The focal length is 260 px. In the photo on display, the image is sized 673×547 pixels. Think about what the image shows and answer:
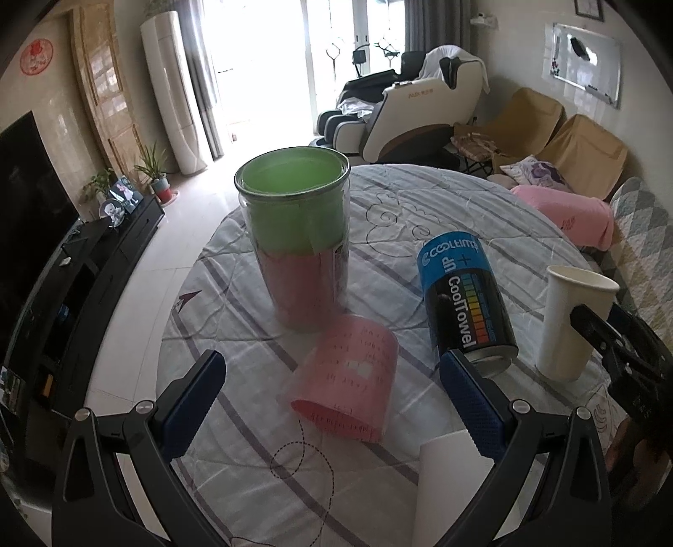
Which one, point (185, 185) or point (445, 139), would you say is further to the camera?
point (185, 185)

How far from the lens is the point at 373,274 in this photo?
250 millimetres

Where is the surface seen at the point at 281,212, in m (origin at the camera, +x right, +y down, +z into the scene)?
(-0.025, -0.033, 0.128)

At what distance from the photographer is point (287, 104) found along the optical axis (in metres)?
2.482

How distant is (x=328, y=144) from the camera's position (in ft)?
5.409

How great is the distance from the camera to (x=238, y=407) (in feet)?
0.560

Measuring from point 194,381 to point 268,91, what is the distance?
3.235 meters

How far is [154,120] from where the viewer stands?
1.675 m

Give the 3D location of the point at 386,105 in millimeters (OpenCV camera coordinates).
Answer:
(327, -1003, 1247)

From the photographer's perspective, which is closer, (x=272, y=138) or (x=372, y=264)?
(x=372, y=264)

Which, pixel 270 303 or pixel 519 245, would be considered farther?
pixel 519 245

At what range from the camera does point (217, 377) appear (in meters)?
0.096

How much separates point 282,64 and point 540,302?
10.235 ft

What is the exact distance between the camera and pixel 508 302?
21.5 cm

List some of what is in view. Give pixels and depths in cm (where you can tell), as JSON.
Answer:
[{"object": "tall clear tumbler", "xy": [294, 235]}, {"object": "pink cup", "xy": [347, 381], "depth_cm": 12.9}, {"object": "tilted blue-and-black towel can", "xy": [465, 301], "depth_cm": 15.8}]

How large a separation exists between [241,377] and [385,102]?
61.29 inches

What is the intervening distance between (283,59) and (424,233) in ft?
9.808

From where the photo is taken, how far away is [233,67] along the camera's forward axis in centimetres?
210.1
